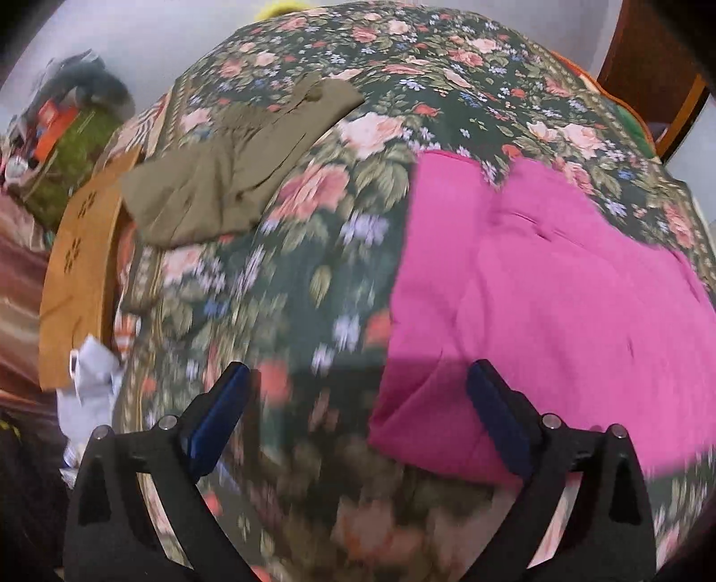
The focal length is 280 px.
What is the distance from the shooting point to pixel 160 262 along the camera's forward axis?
0.245 meters

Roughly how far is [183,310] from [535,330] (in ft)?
0.930

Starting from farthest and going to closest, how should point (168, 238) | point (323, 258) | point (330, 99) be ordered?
1. point (168, 238)
2. point (330, 99)
3. point (323, 258)

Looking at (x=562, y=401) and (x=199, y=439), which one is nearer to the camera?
(x=199, y=439)

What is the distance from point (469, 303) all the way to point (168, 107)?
62.2 centimetres

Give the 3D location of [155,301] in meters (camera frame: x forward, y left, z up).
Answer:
(0.225, 0.208, -0.013)

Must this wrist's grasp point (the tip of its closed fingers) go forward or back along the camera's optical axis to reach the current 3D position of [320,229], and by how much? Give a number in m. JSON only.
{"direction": "forward", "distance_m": 0.035}

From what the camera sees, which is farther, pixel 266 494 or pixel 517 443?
pixel 266 494

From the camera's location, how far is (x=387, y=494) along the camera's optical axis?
9.1 cm

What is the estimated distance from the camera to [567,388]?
0.283ft

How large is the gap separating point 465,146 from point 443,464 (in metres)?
0.221

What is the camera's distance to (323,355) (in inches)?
5.17

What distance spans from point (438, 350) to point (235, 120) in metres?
0.373

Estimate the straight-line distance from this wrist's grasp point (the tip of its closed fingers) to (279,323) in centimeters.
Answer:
4.6

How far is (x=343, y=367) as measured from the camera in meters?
0.127

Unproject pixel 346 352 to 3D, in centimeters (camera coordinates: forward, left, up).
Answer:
(13.1, 0.6, -3.1)

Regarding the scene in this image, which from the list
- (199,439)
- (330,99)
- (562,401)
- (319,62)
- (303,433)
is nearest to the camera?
(199,439)

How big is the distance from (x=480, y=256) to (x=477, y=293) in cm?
1.9

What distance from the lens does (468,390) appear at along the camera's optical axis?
9.8 cm

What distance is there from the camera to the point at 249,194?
0.272m

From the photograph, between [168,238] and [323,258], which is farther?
[168,238]

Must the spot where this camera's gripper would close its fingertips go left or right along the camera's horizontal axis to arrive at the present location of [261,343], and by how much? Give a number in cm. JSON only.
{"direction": "left", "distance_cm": 5.0}

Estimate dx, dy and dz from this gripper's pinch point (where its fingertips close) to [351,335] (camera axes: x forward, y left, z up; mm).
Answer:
(5, 4, 12)

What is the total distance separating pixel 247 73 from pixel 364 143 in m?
0.380

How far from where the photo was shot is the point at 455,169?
14.6 cm

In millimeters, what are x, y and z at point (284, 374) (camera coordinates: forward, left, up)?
(126, 36, -42)

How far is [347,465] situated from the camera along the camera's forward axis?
10.1 cm
